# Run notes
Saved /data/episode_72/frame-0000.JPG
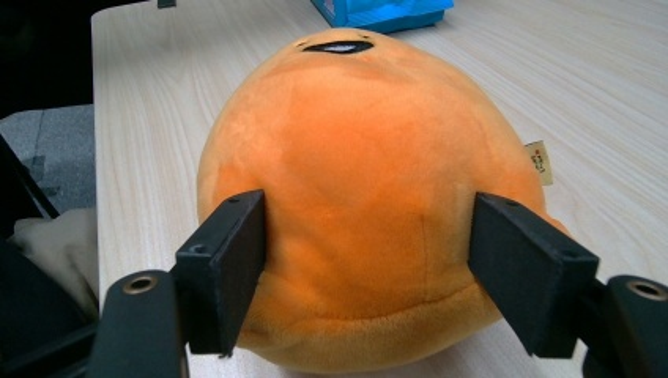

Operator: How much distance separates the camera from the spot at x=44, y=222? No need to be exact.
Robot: 12 inches.
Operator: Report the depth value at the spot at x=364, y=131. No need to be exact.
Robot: 3 inches.
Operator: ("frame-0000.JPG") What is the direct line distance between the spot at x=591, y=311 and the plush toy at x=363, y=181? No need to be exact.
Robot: 2 inches.
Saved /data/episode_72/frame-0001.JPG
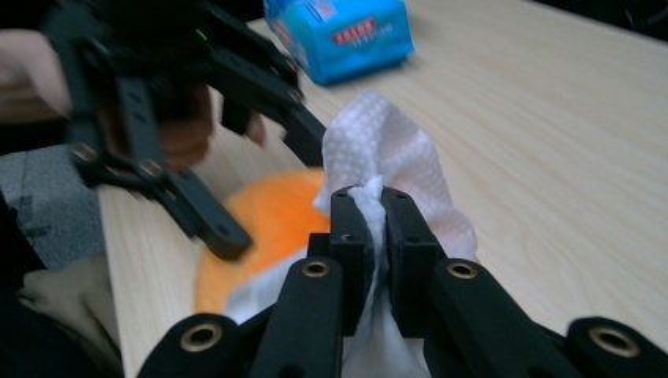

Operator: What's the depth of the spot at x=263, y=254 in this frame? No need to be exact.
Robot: 4 inches.
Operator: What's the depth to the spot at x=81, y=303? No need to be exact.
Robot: 12 inches.
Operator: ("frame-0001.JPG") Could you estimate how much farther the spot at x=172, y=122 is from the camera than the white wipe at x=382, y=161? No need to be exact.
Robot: 2 inches.
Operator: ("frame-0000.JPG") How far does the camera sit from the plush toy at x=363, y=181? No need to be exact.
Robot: 3 inches.
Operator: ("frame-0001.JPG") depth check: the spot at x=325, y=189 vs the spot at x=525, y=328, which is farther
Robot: The spot at x=325, y=189.
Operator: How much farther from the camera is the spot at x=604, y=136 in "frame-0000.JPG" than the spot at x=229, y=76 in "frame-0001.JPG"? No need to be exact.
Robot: 3 inches.
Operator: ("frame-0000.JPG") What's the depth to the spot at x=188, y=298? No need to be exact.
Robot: 3 inches.
